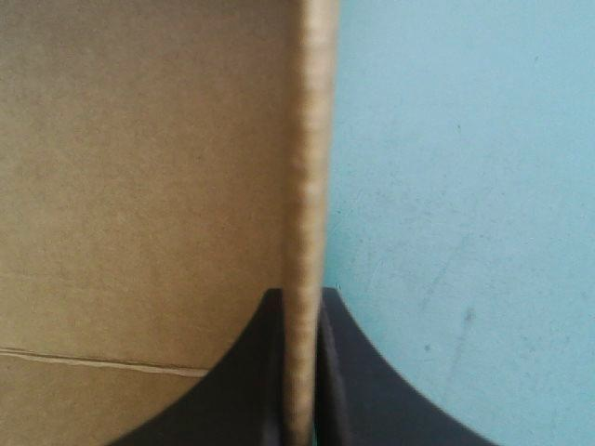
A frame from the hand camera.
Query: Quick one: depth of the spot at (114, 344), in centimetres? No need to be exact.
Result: 21cm.
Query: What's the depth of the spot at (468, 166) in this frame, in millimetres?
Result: 361mm.
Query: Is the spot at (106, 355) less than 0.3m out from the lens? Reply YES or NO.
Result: YES.
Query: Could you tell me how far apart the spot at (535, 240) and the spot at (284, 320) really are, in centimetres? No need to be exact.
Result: 30cm.
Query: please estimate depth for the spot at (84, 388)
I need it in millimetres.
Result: 209mm.
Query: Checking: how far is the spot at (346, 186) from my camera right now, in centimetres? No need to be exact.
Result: 36cm.
